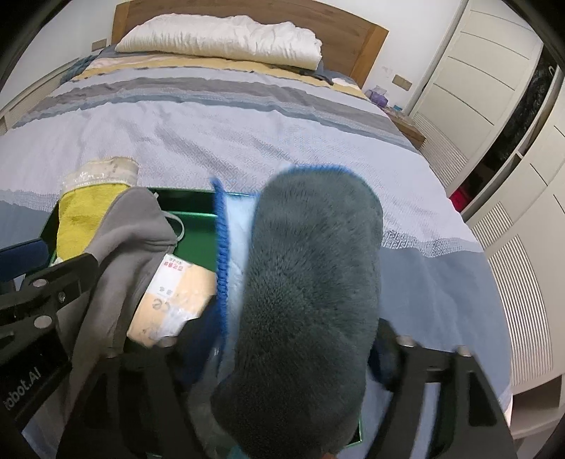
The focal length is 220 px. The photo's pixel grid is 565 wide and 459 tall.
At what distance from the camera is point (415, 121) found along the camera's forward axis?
48.30 inches

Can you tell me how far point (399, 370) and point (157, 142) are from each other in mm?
323

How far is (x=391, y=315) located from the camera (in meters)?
0.18

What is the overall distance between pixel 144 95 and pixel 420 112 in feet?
5.38

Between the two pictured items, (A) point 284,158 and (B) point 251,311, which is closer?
(B) point 251,311

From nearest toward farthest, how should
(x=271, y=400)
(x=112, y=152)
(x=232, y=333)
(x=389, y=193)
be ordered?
(x=271, y=400) → (x=232, y=333) → (x=112, y=152) → (x=389, y=193)

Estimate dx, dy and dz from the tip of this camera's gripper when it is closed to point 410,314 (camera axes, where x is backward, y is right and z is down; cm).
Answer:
(-5.4, 12.0, 3.2)

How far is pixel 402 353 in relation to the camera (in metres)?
0.07

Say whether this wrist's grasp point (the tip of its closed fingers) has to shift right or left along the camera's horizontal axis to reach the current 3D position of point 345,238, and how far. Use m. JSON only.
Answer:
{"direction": "right", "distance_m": 0.024}

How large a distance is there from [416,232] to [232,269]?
0.26m

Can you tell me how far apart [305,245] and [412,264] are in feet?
0.63

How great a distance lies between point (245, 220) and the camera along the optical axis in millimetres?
104

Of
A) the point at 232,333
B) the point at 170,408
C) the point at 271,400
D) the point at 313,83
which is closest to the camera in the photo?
the point at 170,408

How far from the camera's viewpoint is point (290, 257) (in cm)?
8.6

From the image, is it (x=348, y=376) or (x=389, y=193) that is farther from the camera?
(x=389, y=193)

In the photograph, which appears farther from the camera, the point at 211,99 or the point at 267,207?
the point at 211,99

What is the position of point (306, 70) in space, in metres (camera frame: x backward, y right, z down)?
(-0.719, 0.089, -0.716)

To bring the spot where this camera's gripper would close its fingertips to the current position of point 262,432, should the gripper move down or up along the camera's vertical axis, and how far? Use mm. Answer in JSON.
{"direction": "down", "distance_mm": 37}

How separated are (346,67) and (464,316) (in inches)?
53.35

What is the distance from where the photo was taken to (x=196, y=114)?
304 mm

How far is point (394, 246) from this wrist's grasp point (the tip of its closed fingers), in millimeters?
162

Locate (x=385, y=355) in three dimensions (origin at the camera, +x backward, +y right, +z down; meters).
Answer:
(-0.074, 0.040, 0.044)

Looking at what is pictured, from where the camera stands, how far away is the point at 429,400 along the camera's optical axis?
0.431 feet

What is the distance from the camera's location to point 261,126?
321 millimetres

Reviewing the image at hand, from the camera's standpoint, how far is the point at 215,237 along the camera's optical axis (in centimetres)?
17.8

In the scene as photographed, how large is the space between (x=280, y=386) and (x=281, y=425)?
0.02 metres

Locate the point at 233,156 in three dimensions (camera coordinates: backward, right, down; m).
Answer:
(-0.250, -0.061, -0.104)
